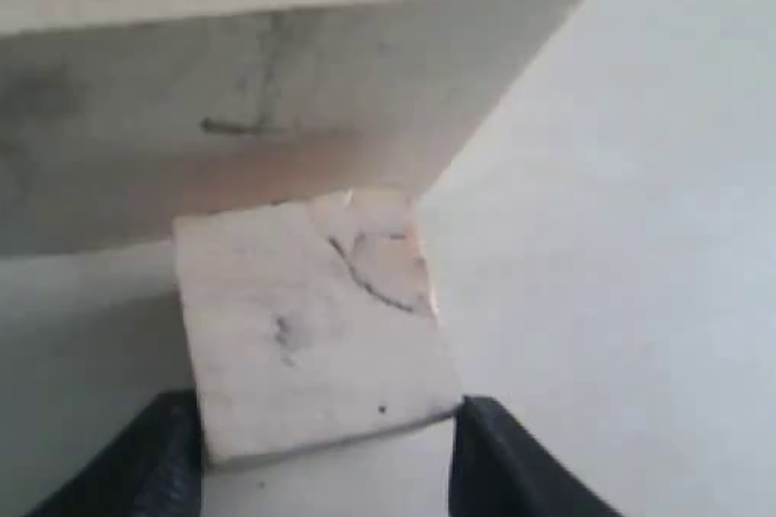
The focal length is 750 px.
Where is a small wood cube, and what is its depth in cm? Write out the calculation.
Pixel: (314, 333)
Edges: (190, 344), (432, 301)
Size in pixels = √((432 - 190)² + (344 - 301)²) = 246 px
True size ≈ 3.6 cm
Depth = focal length × true size / size in pixels = 750 × 3.6 / 246 = 11.0 cm
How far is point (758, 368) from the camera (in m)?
0.168
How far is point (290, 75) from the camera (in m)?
0.102
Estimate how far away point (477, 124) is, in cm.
13.2
